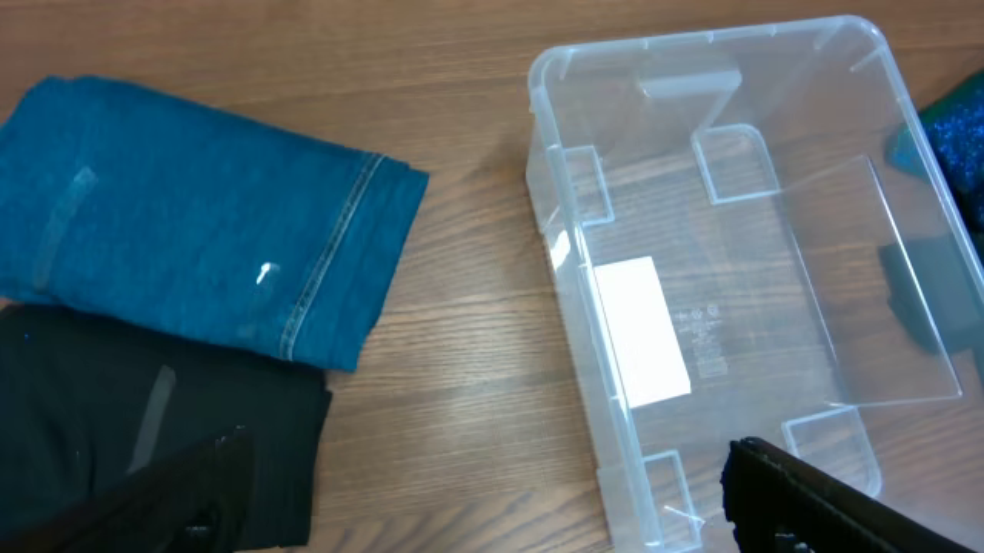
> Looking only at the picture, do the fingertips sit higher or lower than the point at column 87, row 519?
higher
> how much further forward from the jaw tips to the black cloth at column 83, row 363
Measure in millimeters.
214 millimeters
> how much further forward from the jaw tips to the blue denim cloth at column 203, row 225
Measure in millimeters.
274 millimeters
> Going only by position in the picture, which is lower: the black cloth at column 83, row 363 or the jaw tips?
the jaw tips
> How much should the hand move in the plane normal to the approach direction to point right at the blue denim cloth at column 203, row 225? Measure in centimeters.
21.4 centimeters to the left; 5.4 centimeters down
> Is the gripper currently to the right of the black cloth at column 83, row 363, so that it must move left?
yep
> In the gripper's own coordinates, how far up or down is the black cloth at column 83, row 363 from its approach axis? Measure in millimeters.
135 millimeters down
